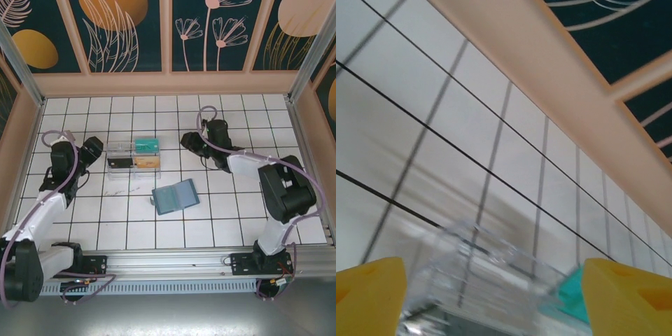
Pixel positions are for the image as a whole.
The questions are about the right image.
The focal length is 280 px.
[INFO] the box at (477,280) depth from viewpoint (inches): 11.2
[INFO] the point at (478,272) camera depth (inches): 11.4
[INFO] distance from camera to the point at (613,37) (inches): 17.0
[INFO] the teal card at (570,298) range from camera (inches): 9.4
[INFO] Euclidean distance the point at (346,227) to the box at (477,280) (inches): 5.5
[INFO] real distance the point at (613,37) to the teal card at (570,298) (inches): 15.1
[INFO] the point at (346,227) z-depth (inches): 8.4
